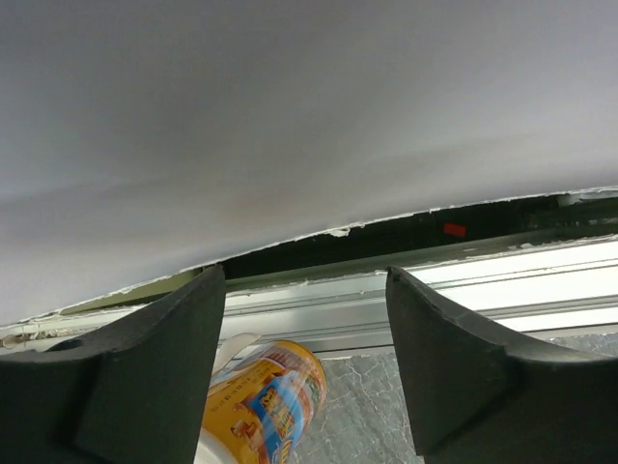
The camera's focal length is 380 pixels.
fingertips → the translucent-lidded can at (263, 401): 8.5 cm
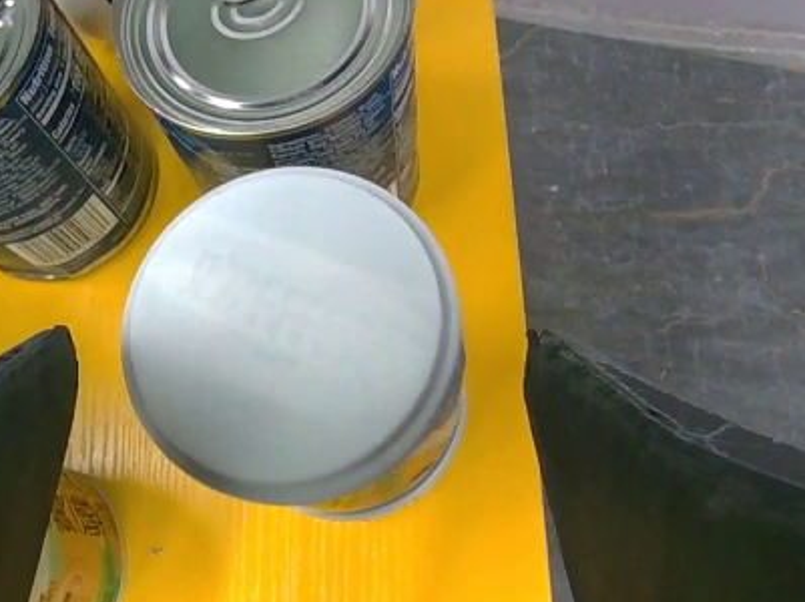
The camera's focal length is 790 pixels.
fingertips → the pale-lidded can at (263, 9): 11.5 cm
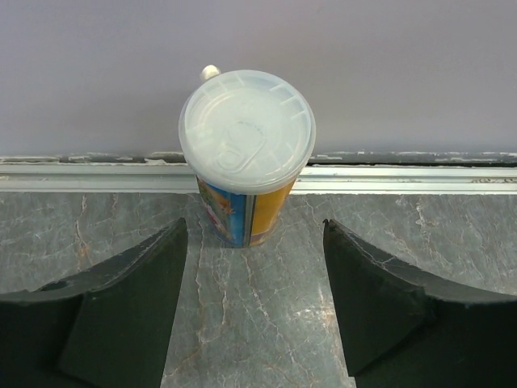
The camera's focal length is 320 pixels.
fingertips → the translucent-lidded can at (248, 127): 4.9 cm
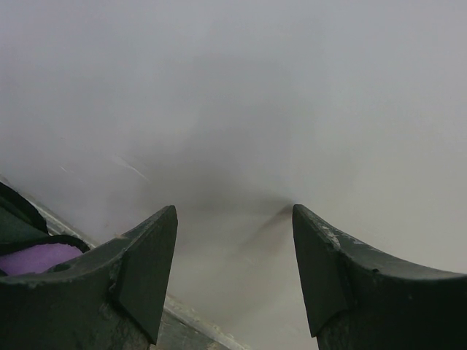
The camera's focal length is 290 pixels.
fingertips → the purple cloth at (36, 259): 18.1 cm
